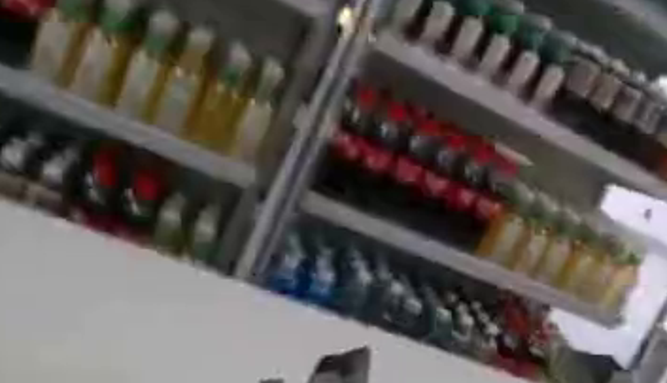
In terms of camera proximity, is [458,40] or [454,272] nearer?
[458,40]

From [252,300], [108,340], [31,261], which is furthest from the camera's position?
[252,300]

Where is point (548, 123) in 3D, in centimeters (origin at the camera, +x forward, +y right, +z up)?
(135.4, 48.5, 15.4)

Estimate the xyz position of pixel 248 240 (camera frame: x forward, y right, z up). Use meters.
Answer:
(1.231, -0.157, -0.095)

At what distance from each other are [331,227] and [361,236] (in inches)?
3.21

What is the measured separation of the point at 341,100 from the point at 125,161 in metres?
0.488

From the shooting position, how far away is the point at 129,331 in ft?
1.434

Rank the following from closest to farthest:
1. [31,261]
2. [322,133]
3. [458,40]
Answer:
[31,261], [322,133], [458,40]

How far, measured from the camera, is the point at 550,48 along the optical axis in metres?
1.360

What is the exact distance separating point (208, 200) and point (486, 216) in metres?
0.633

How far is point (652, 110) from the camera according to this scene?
1426 millimetres

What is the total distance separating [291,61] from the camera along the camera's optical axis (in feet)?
5.066

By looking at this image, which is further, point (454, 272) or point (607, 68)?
point (454, 272)

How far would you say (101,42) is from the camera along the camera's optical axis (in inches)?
47.02

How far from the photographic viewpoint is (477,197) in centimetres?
138.7

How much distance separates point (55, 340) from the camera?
398 mm

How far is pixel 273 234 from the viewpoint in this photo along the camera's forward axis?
1.237 meters

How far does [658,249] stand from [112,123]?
2.019 metres

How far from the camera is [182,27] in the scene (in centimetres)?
128.1

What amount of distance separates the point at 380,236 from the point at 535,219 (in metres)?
0.391

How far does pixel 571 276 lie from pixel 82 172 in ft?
3.662

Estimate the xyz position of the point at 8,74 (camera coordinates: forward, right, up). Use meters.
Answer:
(1.164, -0.545, 0.198)
